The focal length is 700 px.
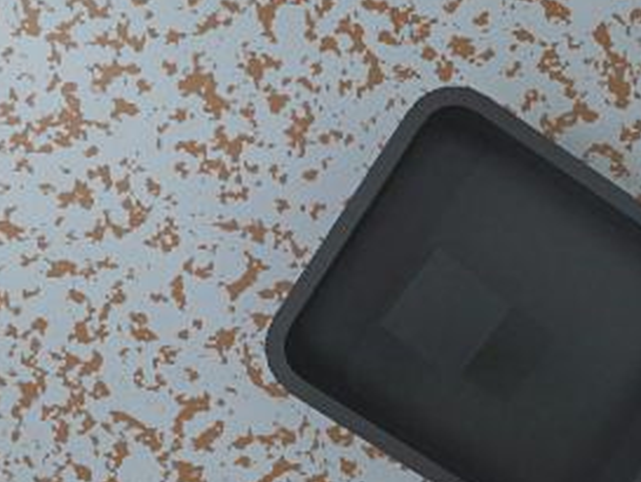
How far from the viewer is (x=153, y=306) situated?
278 mm

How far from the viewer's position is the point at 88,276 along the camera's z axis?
0.923 feet

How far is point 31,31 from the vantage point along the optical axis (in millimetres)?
288

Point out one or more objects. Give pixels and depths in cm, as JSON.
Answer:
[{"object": "tray", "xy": [564, 349], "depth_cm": 25.3}]

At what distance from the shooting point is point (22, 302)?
0.933ft

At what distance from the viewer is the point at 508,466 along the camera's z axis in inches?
9.99

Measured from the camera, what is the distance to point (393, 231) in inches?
10.38

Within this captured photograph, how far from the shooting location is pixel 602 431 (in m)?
0.249

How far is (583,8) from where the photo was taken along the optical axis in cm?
26.0
